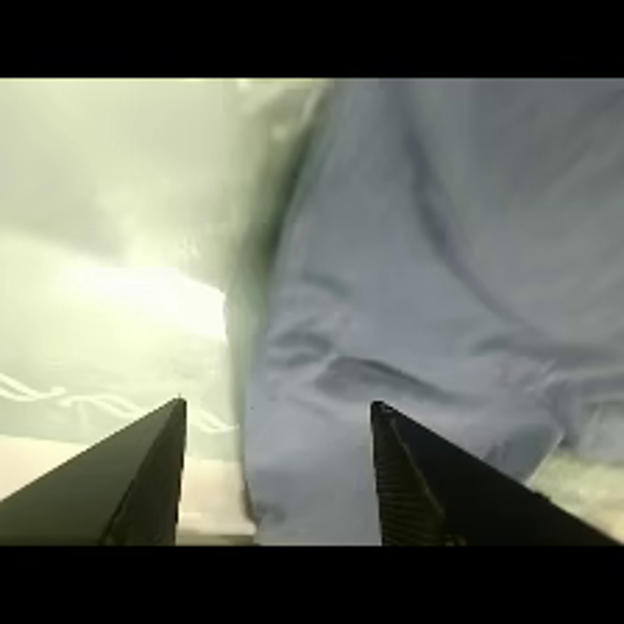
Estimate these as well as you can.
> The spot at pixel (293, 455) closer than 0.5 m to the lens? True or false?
True
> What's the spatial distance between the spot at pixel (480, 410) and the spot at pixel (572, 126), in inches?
6.1 in
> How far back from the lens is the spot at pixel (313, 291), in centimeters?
21.4 cm
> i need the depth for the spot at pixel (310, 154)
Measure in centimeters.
17.5 cm
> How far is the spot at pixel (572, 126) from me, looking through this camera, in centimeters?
20.8 cm
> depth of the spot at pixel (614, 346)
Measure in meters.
0.328 m
